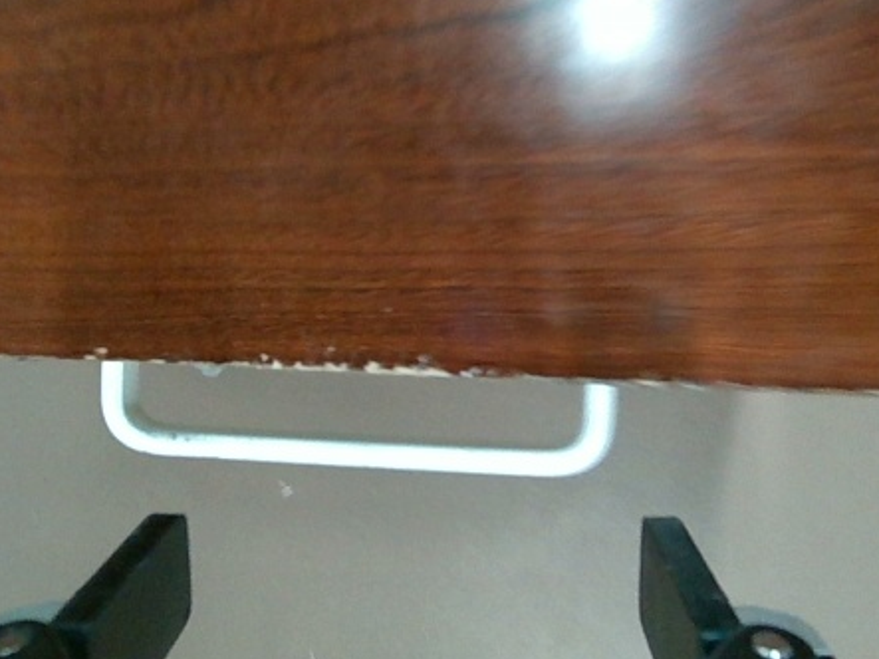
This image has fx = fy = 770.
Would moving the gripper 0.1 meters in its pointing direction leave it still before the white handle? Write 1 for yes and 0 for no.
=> 1
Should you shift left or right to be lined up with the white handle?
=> left
